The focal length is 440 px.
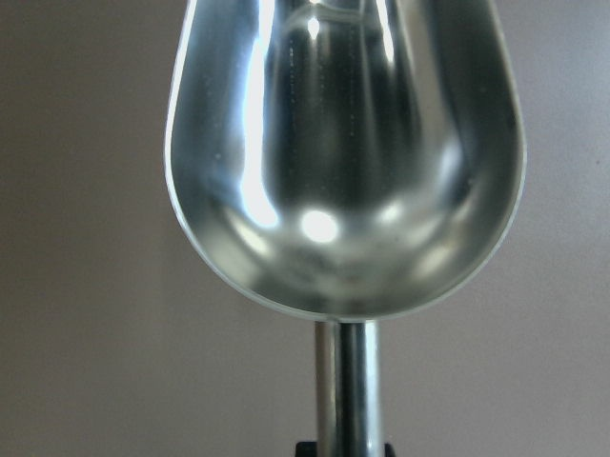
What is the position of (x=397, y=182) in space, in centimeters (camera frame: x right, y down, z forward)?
(3.0, -1.5, 14.5)

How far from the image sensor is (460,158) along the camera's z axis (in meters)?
0.155

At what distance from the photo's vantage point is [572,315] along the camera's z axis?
0.955 feet

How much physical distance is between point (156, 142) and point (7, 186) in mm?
72

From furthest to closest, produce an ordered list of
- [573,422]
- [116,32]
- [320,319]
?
1. [573,422]
2. [116,32]
3. [320,319]

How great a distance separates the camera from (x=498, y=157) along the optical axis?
16.8 centimetres

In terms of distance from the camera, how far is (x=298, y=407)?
0.853ft

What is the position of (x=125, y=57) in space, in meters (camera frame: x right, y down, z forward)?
(-0.087, -0.081, 0.211)

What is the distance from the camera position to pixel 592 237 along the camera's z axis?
28.5cm

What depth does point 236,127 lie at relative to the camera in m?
0.138

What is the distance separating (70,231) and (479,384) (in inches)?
10.15

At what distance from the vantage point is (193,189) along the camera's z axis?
0.131 meters

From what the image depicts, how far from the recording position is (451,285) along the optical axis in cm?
14.2

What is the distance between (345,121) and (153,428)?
201 millimetres

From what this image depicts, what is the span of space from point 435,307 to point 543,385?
0.102 meters

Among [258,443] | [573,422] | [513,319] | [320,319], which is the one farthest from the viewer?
[573,422]

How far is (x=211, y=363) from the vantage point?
0.244m

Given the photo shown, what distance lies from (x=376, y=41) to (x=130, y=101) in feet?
0.418

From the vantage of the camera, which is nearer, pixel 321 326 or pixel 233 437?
pixel 321 326

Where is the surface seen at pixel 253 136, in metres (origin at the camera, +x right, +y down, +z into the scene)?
(-0.017, -0.029, 0.139)

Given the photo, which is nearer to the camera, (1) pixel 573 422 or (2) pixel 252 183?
(2) pixel 252 183

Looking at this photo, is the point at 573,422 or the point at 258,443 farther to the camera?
the point at 573,422

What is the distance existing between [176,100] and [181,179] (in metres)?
0.025
